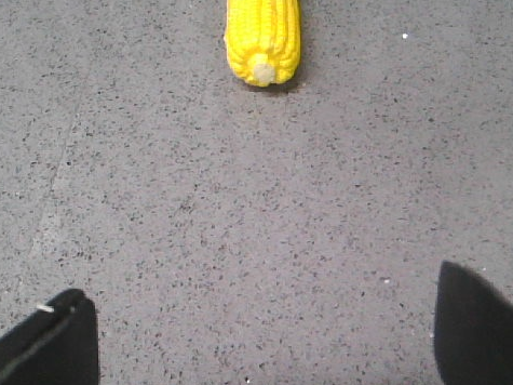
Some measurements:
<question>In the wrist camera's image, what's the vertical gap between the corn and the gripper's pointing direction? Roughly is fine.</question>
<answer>5 cm up</answer>
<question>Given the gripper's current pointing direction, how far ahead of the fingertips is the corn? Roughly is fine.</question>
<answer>26 cm</answer>
